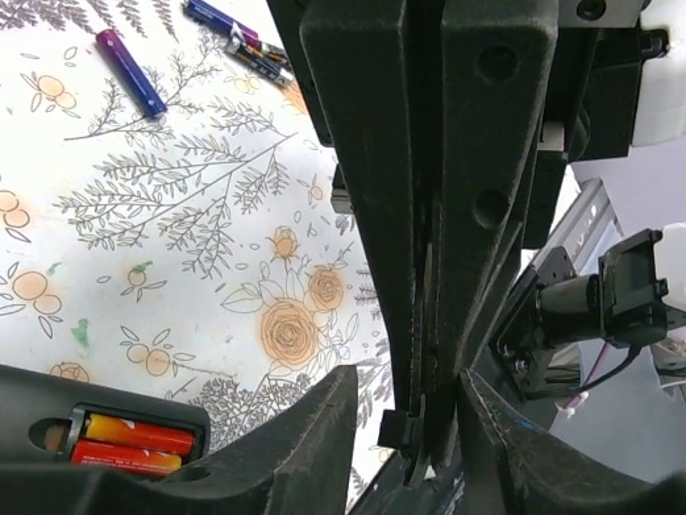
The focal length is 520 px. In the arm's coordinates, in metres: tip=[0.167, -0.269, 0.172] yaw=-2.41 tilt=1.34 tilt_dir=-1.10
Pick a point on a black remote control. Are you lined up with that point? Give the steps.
Black remote control: at (40, 406)
Going straight down, the gripper lands at: (406, 379)
Offset right in the image ≈ -0.059 m
Offset up in the image ≈ -0.001 m
Image right, in the arm's axes = (cos(yaw), sin(yaw)) = (cos(-2.41), sin(-2.41)) = (-0.744, -0.668)
Image up, in the arm's axes = (-sin(yaw), cos(yaw)) = (0.668, -0.744)
Move = offset right × image right + offset up × image up = -0.059 × (-0.744, -0.668) + (-0.001) × (0.668, -0.744) = (0.043, 0.040) m
Target = tip + move = (0.167, -0.269) + (0.043, 0.040) = (0.210, -0.229) m
Length of the move = √(0.043² + 0.040²) = 0.059 m
Lined up (within 0.02 m)? 0.059 ≥ 0.02, so no
